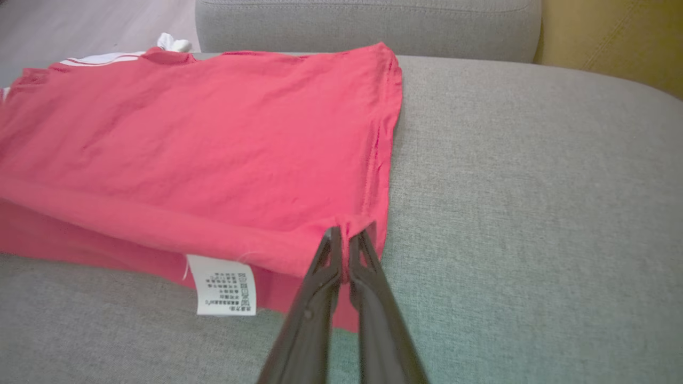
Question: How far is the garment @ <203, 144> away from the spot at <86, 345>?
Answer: I get 151 millimetres.

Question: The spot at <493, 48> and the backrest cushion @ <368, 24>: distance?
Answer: Roughly 181 millimetres in a straight line.

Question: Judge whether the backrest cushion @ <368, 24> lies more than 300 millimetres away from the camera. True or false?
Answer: True.

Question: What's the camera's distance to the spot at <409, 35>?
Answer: That's 366 millimetres.

